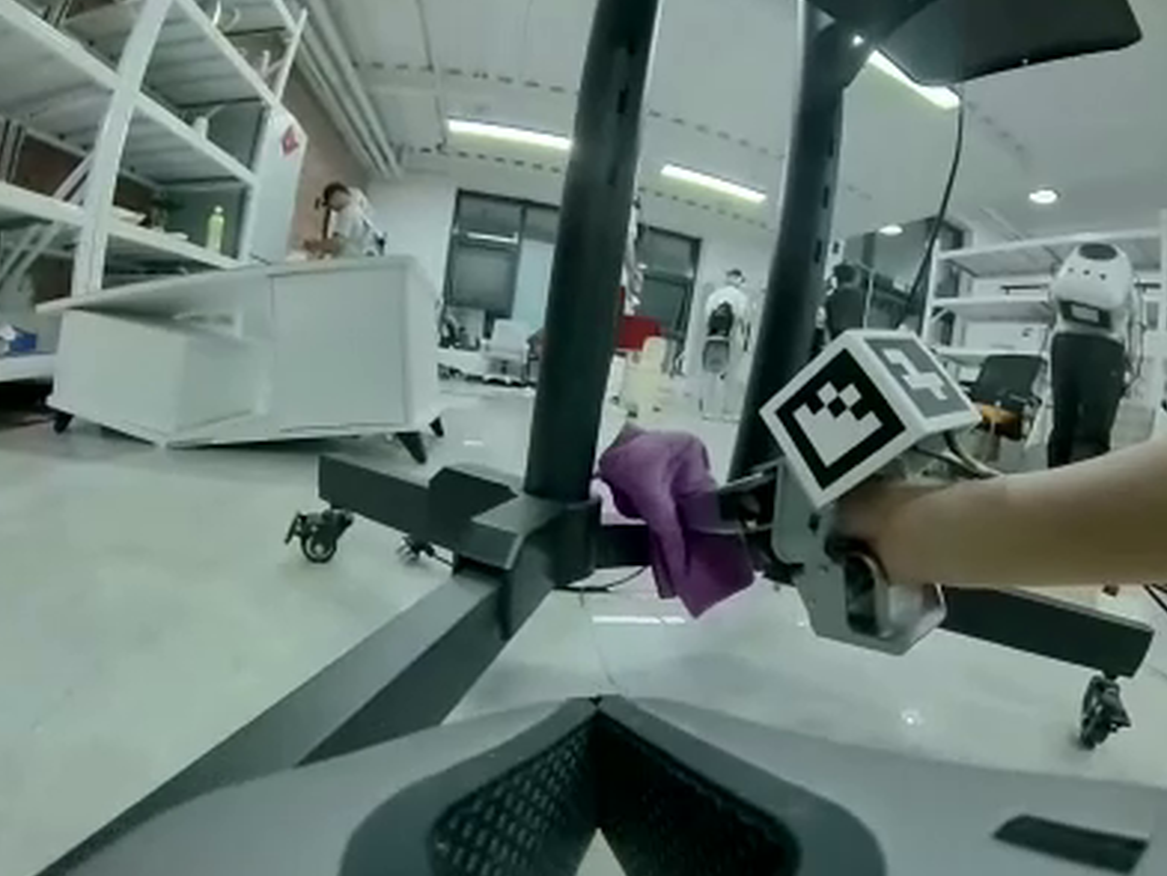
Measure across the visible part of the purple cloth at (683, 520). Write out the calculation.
Real size ~ 15.0 cm
Edges: (636, 429), (723, 599)
Size in pixels = sqrt((723 - 636)**2 + (599 - 429)**2) = 191 px
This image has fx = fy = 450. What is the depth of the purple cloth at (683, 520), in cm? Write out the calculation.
Distance from the camera = focal length * real size / size in pixels = 450 * 15.0 / 191 = 35.3 cm
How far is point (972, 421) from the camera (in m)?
0.181
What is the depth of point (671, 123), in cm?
361.2
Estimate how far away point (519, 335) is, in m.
5.355
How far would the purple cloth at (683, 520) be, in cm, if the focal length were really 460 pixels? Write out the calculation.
Distance from the camera = focal length * real size / size in pixels = 460 * 15.0 / 191 = 36.1 cm
